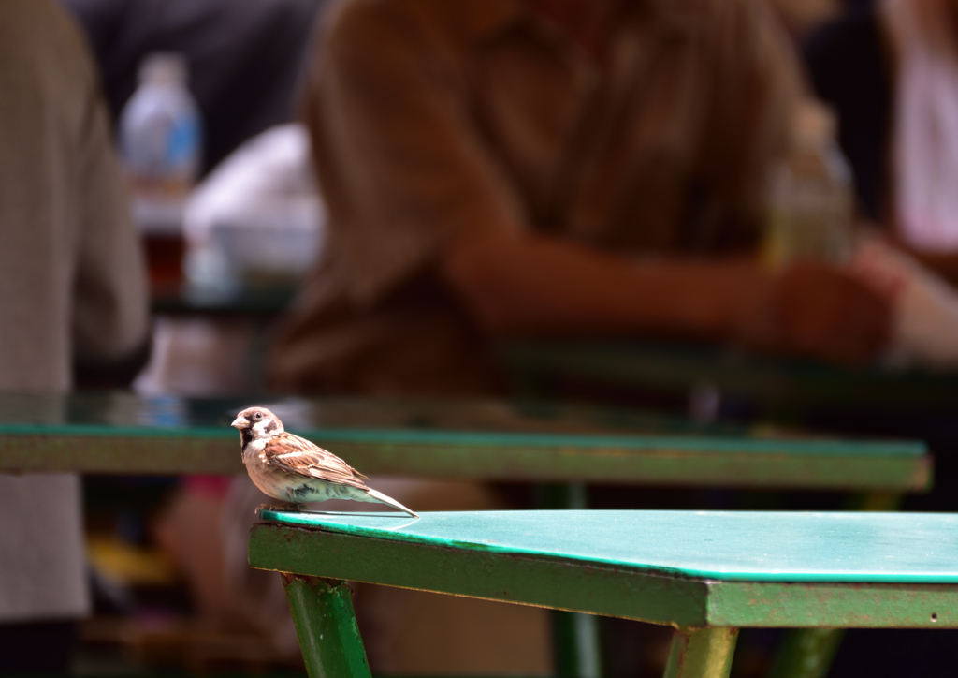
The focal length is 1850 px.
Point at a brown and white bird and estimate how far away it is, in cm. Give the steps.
Position in the image: (297, 465)
Edge pixels: (231, 425), (416, 517)
Size in pixels = sqrt((416 - 231)^2 + (517 - 425)^2) = 207 px
Real size: about 13.5 cm
Depth = focal length * real size / size in pixels = 1850 * 13.5 / 207 = 120.7 cm
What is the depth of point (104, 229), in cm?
160.9
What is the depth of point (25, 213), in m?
1.49
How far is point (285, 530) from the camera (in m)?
1.16
